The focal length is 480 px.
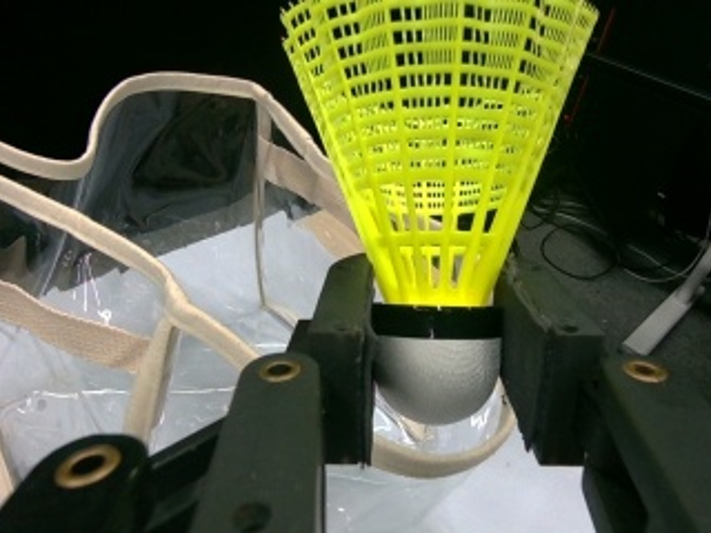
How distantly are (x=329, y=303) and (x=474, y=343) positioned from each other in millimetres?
27

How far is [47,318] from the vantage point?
8.60 inches

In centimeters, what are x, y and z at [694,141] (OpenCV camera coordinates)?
(104.1, -38.6, 139.3)

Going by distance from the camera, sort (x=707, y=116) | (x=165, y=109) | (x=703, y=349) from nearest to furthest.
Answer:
(x=165, y=109), (x=707, y=116), (x=703, y=349)

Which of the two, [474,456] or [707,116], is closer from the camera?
[474,456]

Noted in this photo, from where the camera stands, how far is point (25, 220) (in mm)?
243

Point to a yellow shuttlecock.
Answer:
(436, 167)

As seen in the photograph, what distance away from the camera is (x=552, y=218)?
175.0 centimetres

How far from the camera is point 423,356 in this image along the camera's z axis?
0.286 feet

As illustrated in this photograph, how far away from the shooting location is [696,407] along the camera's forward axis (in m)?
0.058

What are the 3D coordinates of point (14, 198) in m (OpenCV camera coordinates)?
(-0.151, -0.030, 0.227)

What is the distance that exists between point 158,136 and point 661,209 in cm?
180.0

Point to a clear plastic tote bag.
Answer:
(92,289)

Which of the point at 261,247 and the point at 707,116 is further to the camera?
the point at 707,116

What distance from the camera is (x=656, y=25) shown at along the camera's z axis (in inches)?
46.62

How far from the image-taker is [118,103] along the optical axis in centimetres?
29.7

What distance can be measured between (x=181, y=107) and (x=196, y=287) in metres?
0.191

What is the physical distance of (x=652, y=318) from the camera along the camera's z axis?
4.435 feet

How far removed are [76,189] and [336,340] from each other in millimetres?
252
